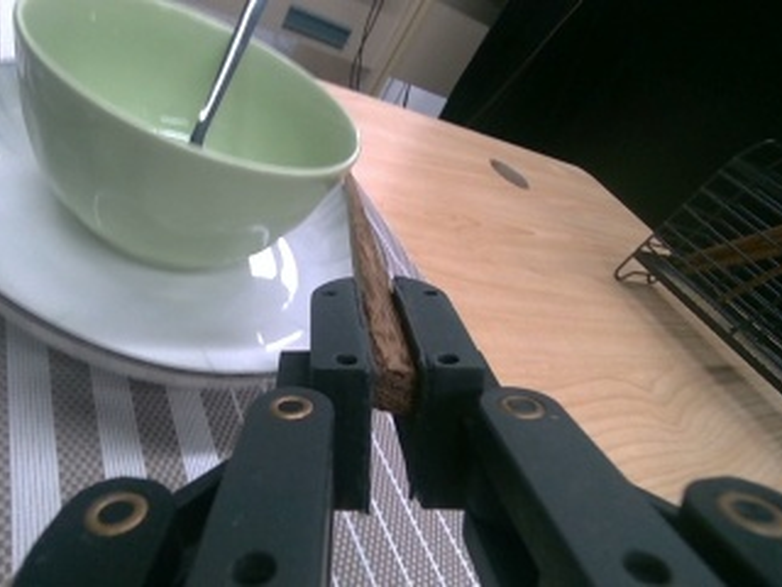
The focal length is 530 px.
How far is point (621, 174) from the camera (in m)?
1.417
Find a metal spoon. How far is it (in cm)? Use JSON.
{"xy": [228, 67], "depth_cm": 22.1}
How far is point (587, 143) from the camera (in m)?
1.512
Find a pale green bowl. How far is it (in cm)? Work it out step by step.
Pixel: (191, 206)
Opposite edges: (18, 56), (310, 210)
Span in pixels = sqrt((310 - 18)**2 + (210 - 56)**2) = 330 px
Actual span ~ 9.5 cm
Depth = focal length * actual span / span in pixels = 530 * 9.5 / 330 = 15.3 cm
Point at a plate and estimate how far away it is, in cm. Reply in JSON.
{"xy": [150, 321], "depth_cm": 18.1}
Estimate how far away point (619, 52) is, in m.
1.461
